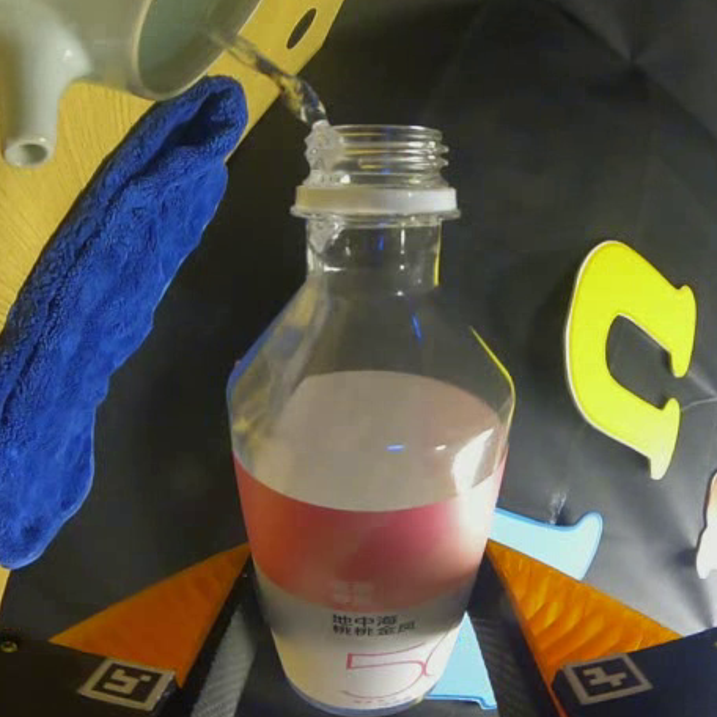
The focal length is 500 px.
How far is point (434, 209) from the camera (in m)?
0.084
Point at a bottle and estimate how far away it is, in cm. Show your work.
Location: (368, 389)
Edge pixels: (231, 419), (510, 419)
Span in pixels = 510 - 231 = 279 px
True span ≈ 4.9 cm
Distance from the camera = focal length × true span / span in pixels = 500 × 4.9 / 279 = 8.8 cm
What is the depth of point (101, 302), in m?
0.227
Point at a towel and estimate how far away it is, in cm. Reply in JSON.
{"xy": [13, 488], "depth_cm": 19.3}
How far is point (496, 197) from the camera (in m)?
0.624
